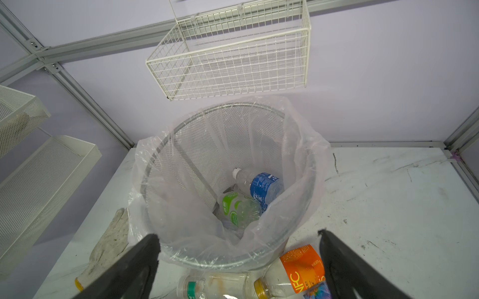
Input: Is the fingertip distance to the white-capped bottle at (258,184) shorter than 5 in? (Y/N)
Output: N
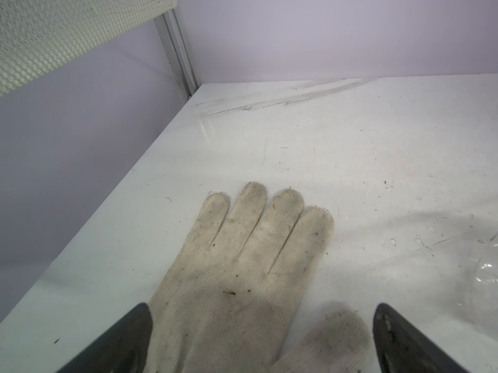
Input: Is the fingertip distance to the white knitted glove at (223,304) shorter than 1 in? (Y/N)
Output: N
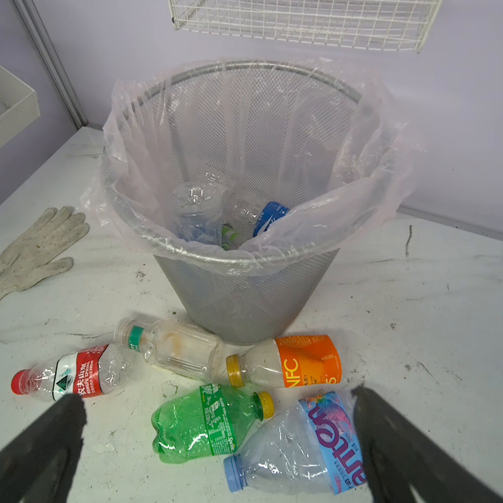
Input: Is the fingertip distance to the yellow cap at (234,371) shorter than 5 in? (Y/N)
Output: N
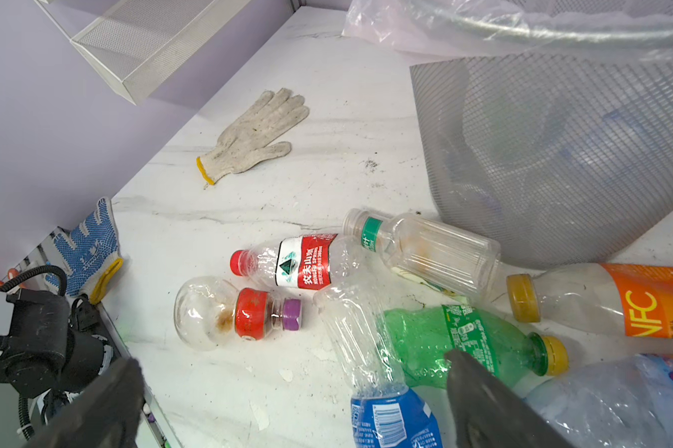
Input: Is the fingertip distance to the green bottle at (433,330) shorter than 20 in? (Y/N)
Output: Y
